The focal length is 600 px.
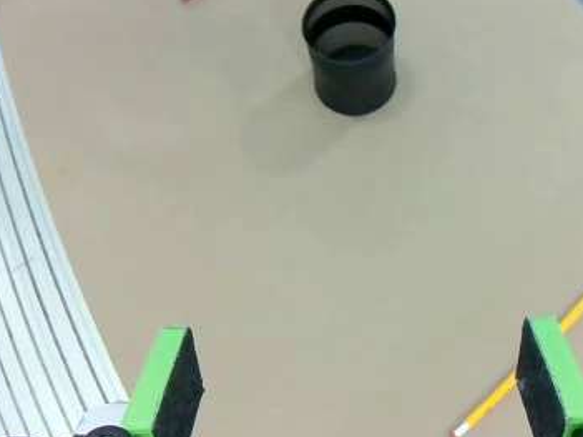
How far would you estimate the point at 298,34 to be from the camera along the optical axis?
2.027 feet

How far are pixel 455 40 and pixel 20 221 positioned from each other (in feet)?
1.944

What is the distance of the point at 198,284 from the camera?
0.553 meters

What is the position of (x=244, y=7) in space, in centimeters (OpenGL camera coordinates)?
(-5.4, 23.2, -63.9)

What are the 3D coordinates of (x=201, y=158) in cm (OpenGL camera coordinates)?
(-8.9, 5.8, -59.1)

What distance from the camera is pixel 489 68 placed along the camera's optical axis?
0.569m

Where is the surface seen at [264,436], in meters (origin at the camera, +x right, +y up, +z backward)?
(-0.025, -0.189, -0.502)

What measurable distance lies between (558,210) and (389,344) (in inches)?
7.78

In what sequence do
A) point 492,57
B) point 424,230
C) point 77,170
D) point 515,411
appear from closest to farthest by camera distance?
point 515,411
point 424,230
point 492,57
point 77,170

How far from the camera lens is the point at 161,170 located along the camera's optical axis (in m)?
0.595

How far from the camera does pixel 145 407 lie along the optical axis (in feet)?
0.372

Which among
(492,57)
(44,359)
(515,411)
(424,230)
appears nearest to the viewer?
(515,411)

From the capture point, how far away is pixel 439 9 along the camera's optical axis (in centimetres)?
59.9

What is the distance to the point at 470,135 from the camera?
551mm

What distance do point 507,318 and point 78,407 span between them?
1.635ft

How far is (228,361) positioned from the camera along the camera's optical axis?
1.730 ft

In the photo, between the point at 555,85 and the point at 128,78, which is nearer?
the point at 555,85

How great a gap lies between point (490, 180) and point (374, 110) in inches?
5.18

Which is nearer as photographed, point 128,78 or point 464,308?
point 464,308

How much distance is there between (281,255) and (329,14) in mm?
225

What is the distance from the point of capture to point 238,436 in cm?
50.6

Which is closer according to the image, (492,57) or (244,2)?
(492,57)

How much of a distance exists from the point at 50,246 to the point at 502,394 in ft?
1.857
